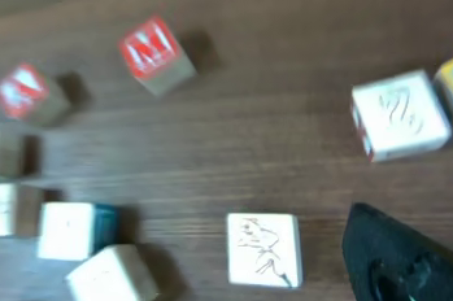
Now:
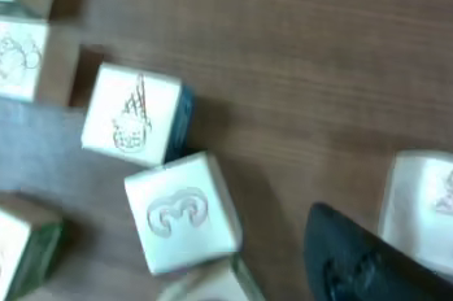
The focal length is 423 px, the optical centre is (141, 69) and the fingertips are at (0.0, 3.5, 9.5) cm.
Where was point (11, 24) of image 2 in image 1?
out of view
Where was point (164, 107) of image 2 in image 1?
[83, 220]
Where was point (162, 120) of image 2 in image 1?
[85, 228]
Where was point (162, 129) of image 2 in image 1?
[86, 234]
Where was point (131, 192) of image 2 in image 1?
[73, 281]
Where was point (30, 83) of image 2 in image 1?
[7, 224]
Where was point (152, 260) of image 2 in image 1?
out of view
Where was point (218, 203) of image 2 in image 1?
[126, 276]
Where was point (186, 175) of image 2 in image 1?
[101, 262]
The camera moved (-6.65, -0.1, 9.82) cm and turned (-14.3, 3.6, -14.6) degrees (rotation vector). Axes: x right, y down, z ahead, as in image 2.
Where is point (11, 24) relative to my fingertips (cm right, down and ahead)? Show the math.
Match in image 1: out of view, so can't triangulate
Estimated depth ≈ 16.7 cm
Right of the camera = (x − centre x) × depth ÷ focal length = (11 − 141) × 16.7 ÷ 423 = -5.1 cm
Down from the camera = (y − centre y) × depth ÷ focal length = (24 − 69) × 16.7 ÷ 423 = -1.8 cm
From the fingertips = (right, down, depth) − fingertips = (-5.1, -1.8, 16.7) − (0.0, 3.5, 9.5) = (-5.1, -5.3, 7.2) cm
Would the fingertips close on that exact spot? no
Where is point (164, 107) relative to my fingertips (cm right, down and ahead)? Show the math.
Match in image 1: (83, 220)
Lens distortion: small
With the camera's turn undone = (83, 220) rotated by (14.3, -3.6, 14.6) degrees = (37, 89)
Shift in x = 37 − 164 = -127 px
Pixels from centre = 37 − 141 = -104 px
Depth = (focal length × move right − pixels from centre × move ahead) ÷ shift = (423 × (-6.65) − (-104) × 9.82) ÷ (-127) = (-2812.95 − (-1021.28)) ÷ (-127) = -1791.67 ÷ (-127) = 14.1 cm
Right of the camera = (x − centre x) × depth ÷ focal length = (164 − 141) × 14.1 ÷ 423 = 0.8 cm
Down from the camera = (y − centre y) × depth ÷ focal length = (107 − 69) × 14.1 ÷ 423 = 1.3 cm
From the fingertips = (right, down, depth) − fingertips = (0.8, 1.3, 14.1) − (0.0, 3.5, 9.5) = (0.8, -2.2, 4.6) cm
Would the fingertips close on that exact spot? no
